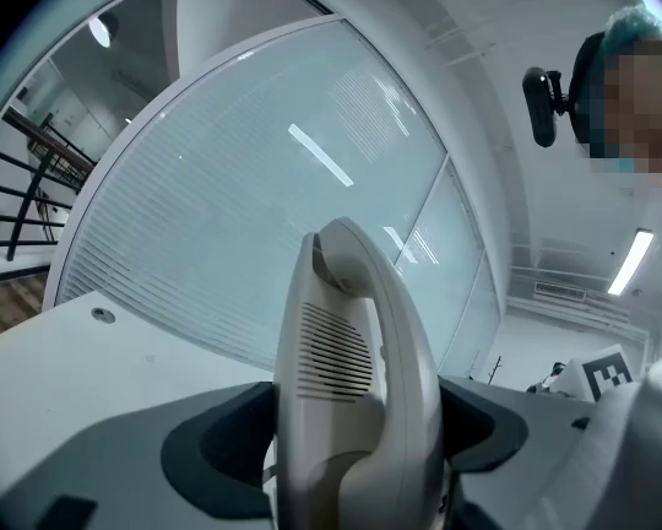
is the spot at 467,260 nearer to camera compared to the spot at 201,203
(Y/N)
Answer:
N
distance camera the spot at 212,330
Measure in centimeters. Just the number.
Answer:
49.4
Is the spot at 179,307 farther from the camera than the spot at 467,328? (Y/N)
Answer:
N
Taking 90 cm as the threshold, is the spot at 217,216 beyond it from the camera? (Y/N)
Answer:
N
